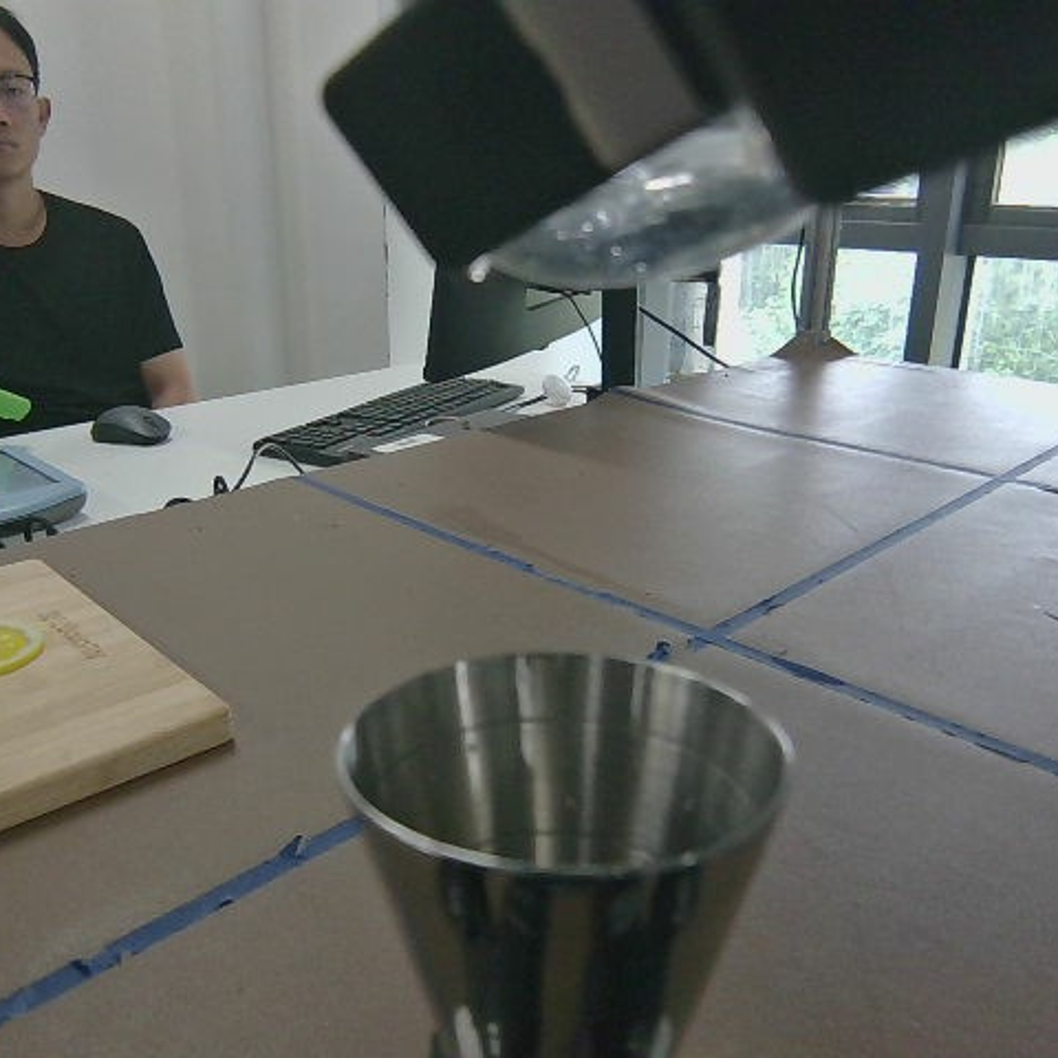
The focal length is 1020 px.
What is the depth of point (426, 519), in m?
0.73
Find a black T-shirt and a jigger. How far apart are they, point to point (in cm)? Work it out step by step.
Black T-shirt: at (60, 318), depth ~ 162.3 cm
Jigger: at (569, 810), depth ~ 16.7 cm
Difference in the image plane ~ 77.1 cm
Depth difference = 162.3 - 16.7 = 145.6 cm
Total distance = sqrt(difference in the image plane**2 + depth difference**2) = sqrt(77.1**2 + 145.6**2) = 164.8 cm
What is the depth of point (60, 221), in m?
1.65
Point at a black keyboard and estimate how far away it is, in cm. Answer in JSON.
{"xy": [349, 435], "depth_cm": 126.4}
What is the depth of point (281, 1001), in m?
0.32
